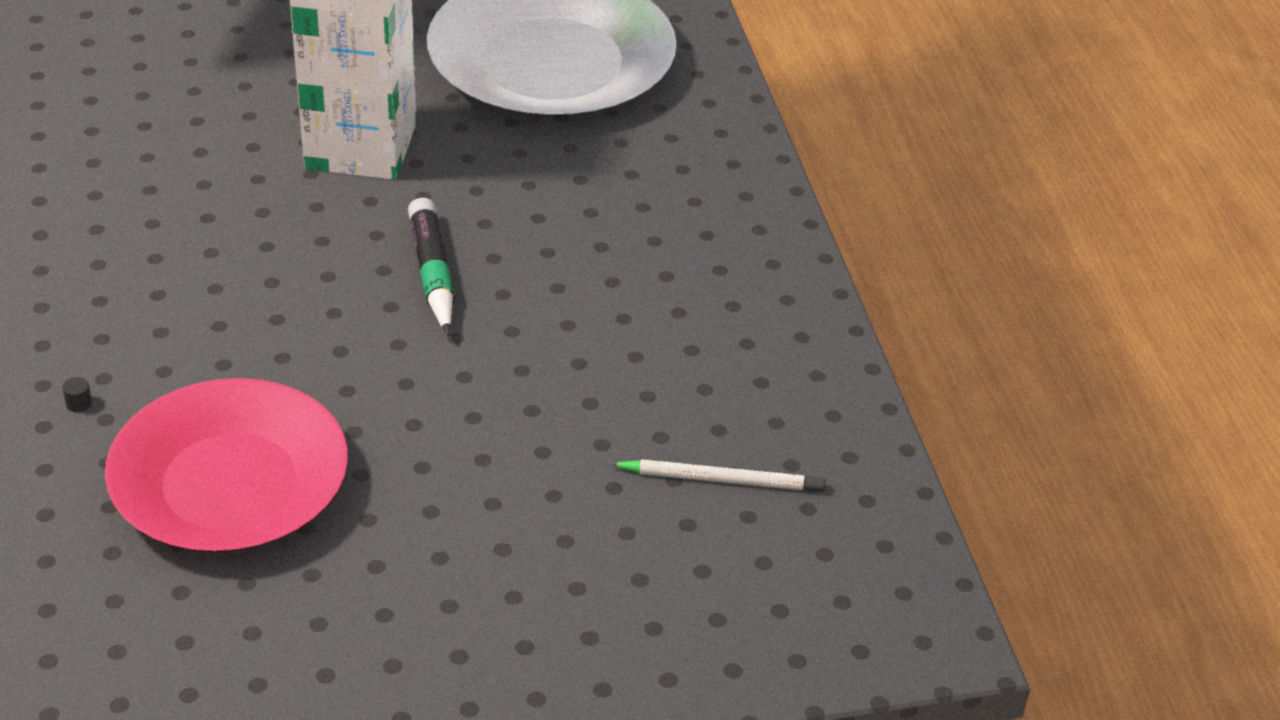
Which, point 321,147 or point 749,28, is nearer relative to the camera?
point 321,147

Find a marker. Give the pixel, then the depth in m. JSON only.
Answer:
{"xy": [432, 260], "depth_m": 1.410}

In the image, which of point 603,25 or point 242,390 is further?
point 603,25

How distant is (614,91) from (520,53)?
9.0cm

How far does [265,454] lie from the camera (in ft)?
4.247

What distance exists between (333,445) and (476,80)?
0.393 metres

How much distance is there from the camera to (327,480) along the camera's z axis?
49.74 inches

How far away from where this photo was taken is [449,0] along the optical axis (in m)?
1.629

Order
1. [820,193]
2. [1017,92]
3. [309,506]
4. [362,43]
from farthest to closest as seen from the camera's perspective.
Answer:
[1017,92], [820,193], [362,43], [309,506]

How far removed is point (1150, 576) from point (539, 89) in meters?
0.904

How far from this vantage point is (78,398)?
131.2 centimetres

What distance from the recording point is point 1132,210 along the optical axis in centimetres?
255.5

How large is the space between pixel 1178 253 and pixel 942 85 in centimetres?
40.3

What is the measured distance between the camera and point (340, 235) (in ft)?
4.769

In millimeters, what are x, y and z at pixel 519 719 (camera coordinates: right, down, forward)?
(-66, 196, 1162)

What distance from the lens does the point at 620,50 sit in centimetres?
161.9

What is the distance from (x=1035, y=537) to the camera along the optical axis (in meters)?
2.161

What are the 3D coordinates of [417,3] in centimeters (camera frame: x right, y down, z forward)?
(-17.4, -27.8, 166.2)
